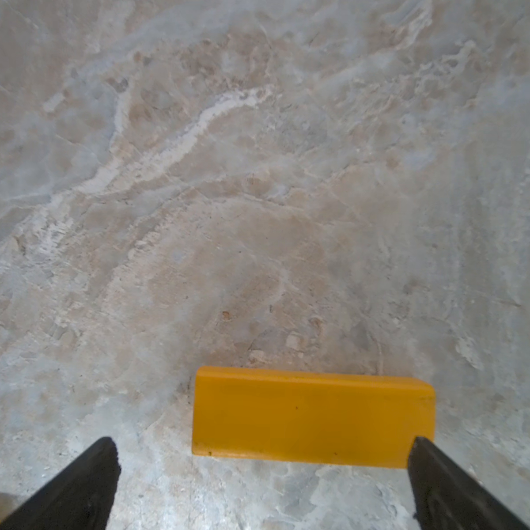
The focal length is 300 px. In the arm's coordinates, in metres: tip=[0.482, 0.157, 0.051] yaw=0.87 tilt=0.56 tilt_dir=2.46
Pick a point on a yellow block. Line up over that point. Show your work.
Yellow block: at (312, 415)
Where the gripper would land: (260, 429)
Gap right in the picture ≈ 0.020 m
Gap up in the picture ≈ 0.005 m
Picture right, in the arm's axes = (cos(yaw), sin(yaw)) = (cos(0.87), sin(0.87)) = (0.645, 0.764)
Picture up, in the arm's axes = (-sin(yaw), cos(yaw)) = (-0.764, 0.645)
Move = gap right × picture right + gap up × picture up = 0.020 × (0.645, 0.764) + 0.005 × (-0.764, 0.645) = (0.009, 0.019) m
Target = tip + move = (0.482, 0.157) + (0.009, 0.019) = (0.491, 0.176) m
Length of the move = √(0.009² + 0.019²) = 0.021 m
Lined up before moving (within 0.02 m)? 0.021 ≥ 0.02, so no
